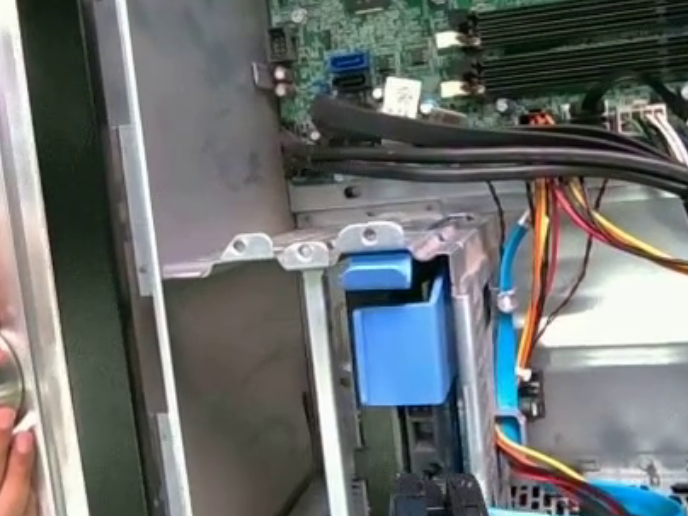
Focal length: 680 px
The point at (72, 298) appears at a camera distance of 7.1 inches.
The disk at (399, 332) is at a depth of 6.8 inches.
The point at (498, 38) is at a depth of 11.1 inches.
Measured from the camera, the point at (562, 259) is 12.2 inches away.
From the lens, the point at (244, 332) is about 11.1 inches away.
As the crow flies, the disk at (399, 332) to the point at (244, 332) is 4.8 inches.
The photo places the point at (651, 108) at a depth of 10.0 inches.
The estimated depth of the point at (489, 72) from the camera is 11.2 inches.
